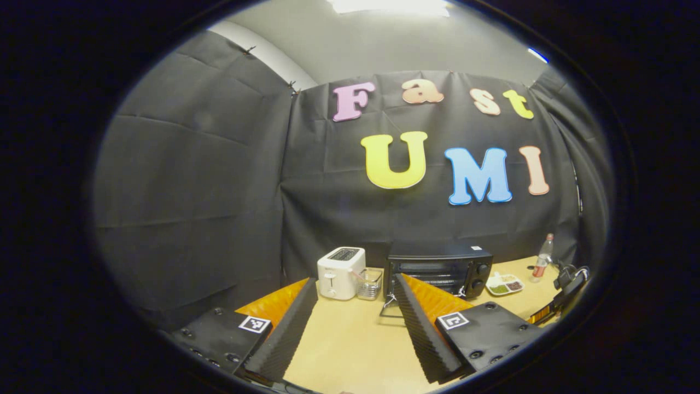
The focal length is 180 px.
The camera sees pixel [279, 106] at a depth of 102.4 centimeters.
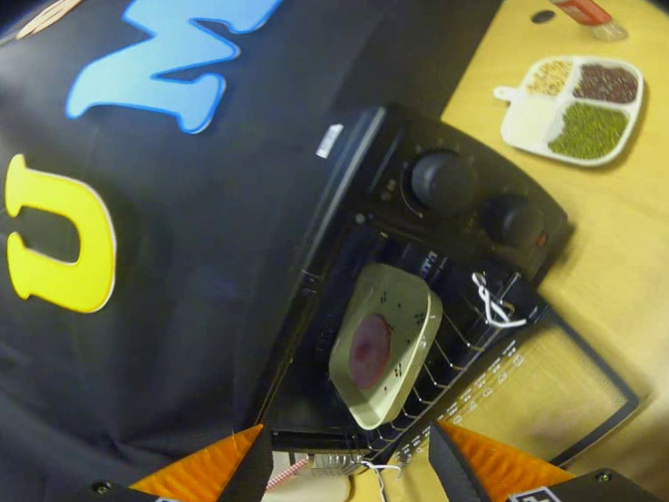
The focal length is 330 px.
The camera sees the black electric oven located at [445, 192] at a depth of 15.5 centimeters.
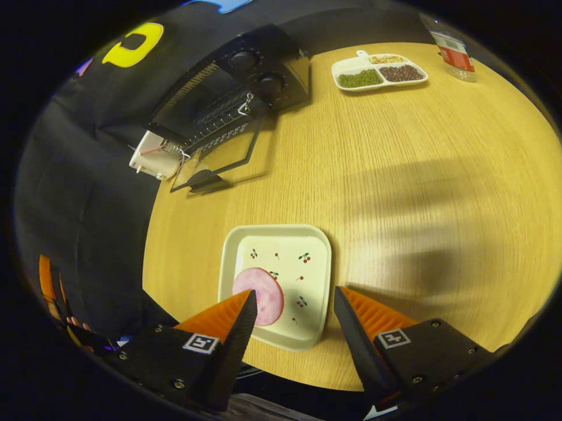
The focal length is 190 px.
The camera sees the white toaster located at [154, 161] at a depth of 44.7 centimeters.
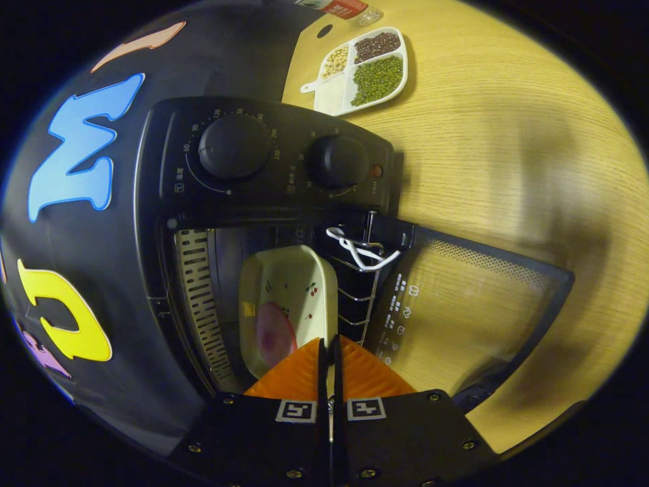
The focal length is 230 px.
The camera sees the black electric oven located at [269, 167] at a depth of 10.9 centimeters.
